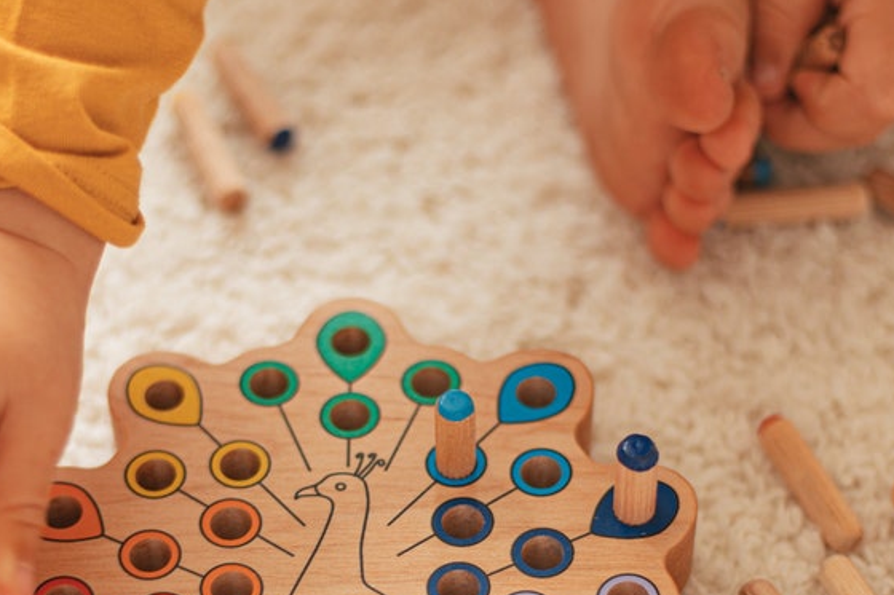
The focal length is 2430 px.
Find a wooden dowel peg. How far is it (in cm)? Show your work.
Pixel: (799, 204)
Endpoints: (723, 214), (870, 198)
Size in the image = √((870 − 723)² + (214 − 198)²) = 148 px
Real size ≈ 4.6 cm
Depth = focal length × real size / size in the image = 2430 × 4.6 / 148 = 75.5 cm
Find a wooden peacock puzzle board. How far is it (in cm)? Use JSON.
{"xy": [356, 581], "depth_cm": 62.5}
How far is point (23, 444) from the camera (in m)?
0.588
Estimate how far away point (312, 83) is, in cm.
81.2
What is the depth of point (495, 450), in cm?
65.5
